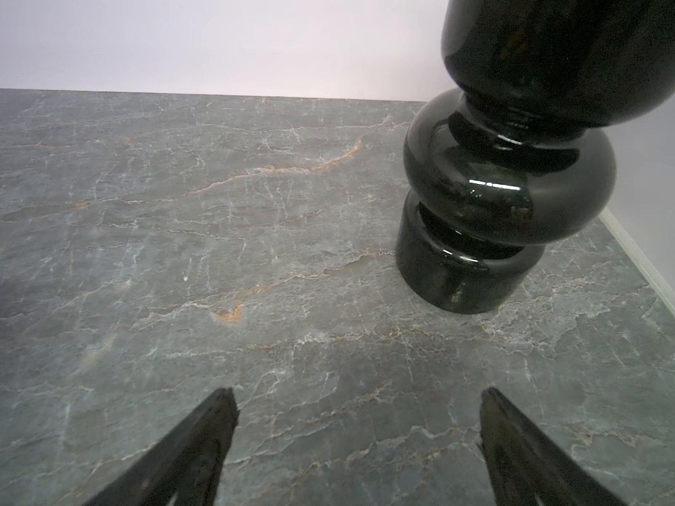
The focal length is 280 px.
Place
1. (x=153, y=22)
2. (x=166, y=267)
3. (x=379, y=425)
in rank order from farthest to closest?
(x=153, y=22)
(x=166, y=267)
(x=379, y=425)

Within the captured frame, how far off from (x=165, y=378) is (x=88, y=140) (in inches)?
11.72

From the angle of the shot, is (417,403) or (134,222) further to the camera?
(134,222)

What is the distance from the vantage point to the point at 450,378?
0.545 ft

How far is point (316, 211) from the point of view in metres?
0.25

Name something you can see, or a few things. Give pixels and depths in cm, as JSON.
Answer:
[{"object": "glossy black vase", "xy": [503, 188], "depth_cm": 11.9}]

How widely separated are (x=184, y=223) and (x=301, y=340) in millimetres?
144

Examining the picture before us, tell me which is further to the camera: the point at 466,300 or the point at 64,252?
the point at 64,252

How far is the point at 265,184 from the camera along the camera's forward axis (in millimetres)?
276

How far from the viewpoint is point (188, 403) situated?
16.1 cm

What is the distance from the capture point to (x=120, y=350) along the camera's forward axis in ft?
0.59

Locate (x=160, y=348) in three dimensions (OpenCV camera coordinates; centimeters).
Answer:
(-10.7, 5.4, 18.0)

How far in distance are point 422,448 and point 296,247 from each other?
0.488 feet

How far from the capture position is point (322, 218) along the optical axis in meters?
0.25

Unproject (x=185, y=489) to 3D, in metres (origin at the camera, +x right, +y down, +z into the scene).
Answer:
(-0.041, 0.059, 0.080)

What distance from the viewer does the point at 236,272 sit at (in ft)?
0.70

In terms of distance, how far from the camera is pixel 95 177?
0.28 m

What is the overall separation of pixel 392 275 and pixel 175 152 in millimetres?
261
